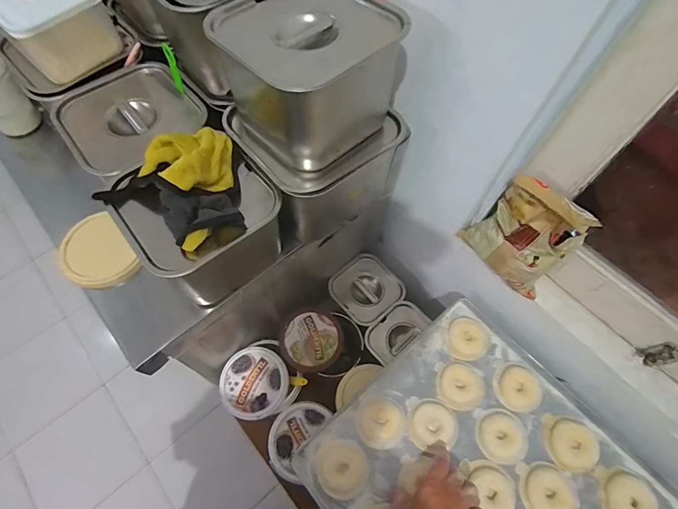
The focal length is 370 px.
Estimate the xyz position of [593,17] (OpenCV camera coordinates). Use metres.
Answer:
(0.216, -0.202, 0.323)

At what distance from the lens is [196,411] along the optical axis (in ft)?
3.855

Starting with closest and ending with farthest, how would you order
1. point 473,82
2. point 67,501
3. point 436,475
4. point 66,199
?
point 473,82
point 436,475
point 66,199
point 67,501

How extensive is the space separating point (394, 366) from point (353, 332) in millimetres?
169

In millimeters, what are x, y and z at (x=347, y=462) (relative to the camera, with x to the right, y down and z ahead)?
(12, 314, 566)

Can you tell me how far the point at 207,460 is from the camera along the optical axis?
113.5cm

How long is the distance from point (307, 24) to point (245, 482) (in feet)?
3.976

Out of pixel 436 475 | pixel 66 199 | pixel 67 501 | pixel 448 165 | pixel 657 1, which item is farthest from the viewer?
pixel 67 501

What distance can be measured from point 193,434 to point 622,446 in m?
1.081

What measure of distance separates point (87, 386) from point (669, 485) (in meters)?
1.455

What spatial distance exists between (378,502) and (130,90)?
0.720 metres

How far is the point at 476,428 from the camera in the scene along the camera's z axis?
588 millimetres

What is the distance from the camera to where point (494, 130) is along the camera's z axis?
46.2 cm

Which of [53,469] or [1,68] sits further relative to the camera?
[53,469]

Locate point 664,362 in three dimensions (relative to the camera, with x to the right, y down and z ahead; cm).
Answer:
(43.9, 14.6, 51.7)

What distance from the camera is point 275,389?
26.85 inches

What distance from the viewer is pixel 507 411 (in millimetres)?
599

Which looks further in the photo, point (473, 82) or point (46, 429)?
point (46, 429)

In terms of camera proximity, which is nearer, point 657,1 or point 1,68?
point 657,1

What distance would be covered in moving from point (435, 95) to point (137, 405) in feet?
4.204

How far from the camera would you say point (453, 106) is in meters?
0.489

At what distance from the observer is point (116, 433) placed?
117.2 cm

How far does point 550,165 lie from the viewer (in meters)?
0.485
